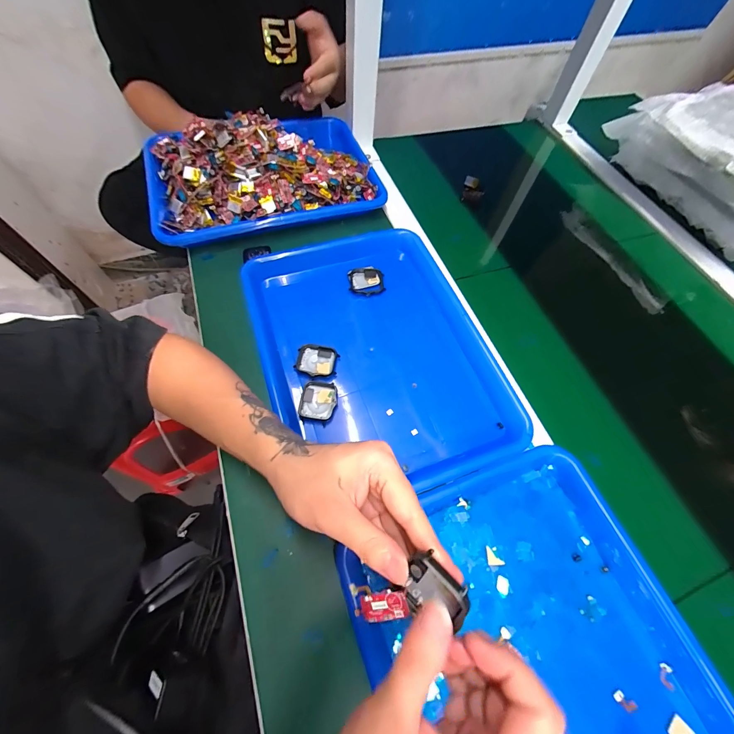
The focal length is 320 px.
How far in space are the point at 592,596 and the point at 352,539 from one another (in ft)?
0.815

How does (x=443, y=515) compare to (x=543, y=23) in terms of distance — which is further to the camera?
(x=543, y=23)

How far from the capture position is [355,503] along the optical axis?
207 mm

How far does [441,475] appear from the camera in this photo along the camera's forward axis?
0.301 metres

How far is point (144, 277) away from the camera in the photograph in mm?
1273

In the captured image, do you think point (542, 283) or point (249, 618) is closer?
point (249, 618)

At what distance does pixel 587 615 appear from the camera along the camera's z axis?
275mm

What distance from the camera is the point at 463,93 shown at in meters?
1.104

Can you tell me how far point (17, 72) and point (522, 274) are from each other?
176.3 centimetres

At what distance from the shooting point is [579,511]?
310 millimetres

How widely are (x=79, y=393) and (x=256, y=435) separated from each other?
0.147m

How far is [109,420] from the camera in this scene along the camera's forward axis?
0.959ft

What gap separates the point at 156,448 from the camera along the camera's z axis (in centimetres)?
86.4

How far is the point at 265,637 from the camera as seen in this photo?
26.6cm

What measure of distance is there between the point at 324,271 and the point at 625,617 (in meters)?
0.481

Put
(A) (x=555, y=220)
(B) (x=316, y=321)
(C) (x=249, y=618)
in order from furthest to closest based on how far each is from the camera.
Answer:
1. (A) (x=555, y=220)
2. (B) (x=316, y=321)
3. (C) (x=249, y=618)

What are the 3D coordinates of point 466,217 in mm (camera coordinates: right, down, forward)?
(240, -362, 769)

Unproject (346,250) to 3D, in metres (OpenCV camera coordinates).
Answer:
(-0.028, -0.161, 0.440)

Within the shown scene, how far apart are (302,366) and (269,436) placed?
0.136 m

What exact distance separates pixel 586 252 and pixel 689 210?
3.108 feet

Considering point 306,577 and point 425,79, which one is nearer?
point 306,577

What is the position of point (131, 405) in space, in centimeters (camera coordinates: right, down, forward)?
(-23.4, 3.8, 31.6)

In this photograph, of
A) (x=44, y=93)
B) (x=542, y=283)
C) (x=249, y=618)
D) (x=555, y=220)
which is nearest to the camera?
(x=249, y=618)
